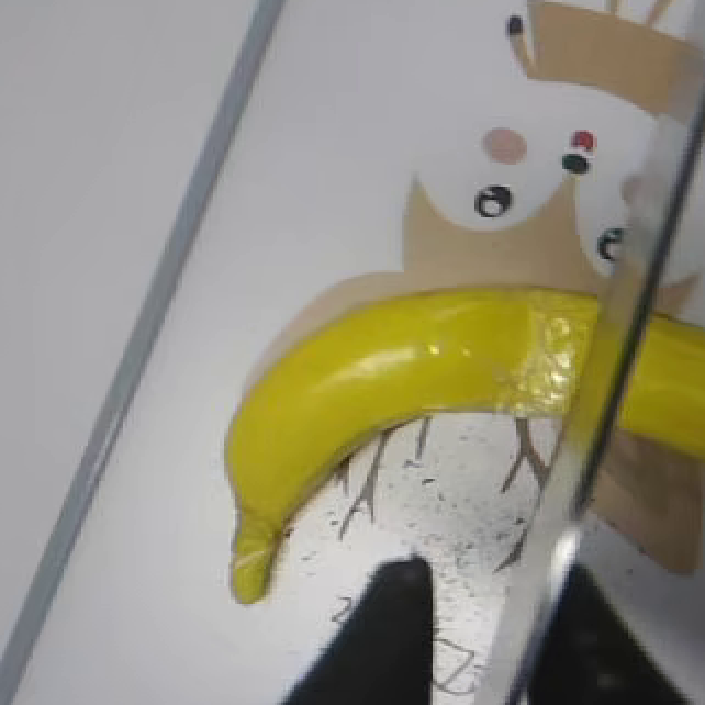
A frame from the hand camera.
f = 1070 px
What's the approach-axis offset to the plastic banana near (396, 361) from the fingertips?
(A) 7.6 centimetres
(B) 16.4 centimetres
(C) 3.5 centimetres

B

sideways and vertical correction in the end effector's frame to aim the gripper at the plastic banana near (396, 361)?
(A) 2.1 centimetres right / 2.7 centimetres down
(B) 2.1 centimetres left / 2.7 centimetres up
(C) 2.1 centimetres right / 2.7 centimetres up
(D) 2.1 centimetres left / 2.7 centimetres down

D

